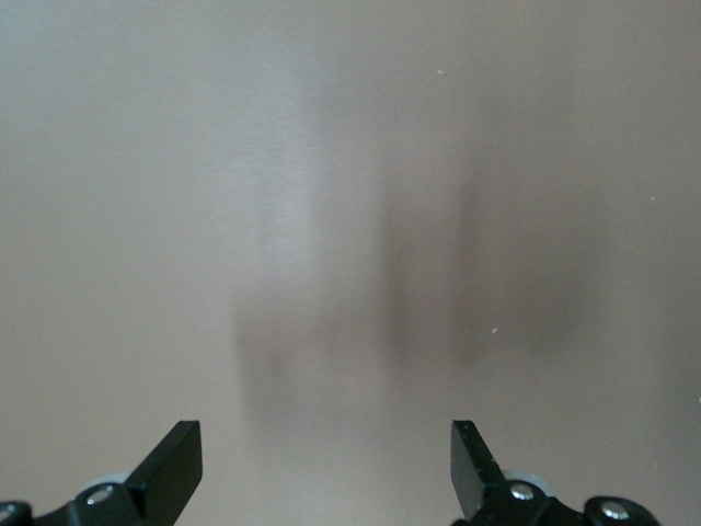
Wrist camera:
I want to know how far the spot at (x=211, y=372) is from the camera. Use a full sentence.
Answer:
From where the picture was taken, the spot at (x=211, y=372) is about 204mm away.
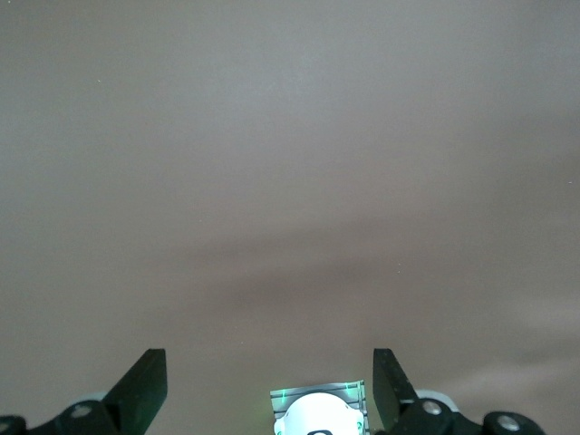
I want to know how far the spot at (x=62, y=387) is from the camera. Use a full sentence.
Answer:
From where the picture was taken, the spot at (x=62, y=387) is about 712mm away.
